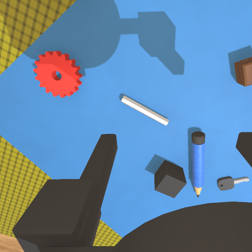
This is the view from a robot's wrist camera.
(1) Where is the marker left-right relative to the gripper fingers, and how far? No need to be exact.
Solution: 0.04m to the right
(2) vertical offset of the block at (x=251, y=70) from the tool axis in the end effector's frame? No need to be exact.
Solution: 0.04m up
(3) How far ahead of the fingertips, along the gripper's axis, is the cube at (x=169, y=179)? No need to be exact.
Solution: 0.06m
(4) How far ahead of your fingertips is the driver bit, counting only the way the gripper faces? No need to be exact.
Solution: 0.08m
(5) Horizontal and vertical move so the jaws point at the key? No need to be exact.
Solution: 0.10m to the right and 0.12m down
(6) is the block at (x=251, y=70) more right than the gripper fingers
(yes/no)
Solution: Yes
